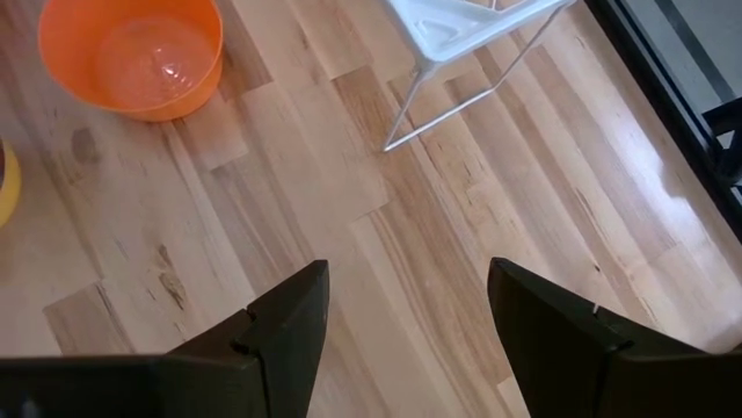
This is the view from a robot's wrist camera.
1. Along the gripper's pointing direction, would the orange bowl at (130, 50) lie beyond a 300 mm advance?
No.
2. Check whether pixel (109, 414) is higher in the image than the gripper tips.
No.
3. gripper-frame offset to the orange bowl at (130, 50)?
21.3 cm left; 7.0 cm up; 23.2 cm forward.
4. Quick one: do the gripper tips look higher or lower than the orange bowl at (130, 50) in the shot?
Lower.
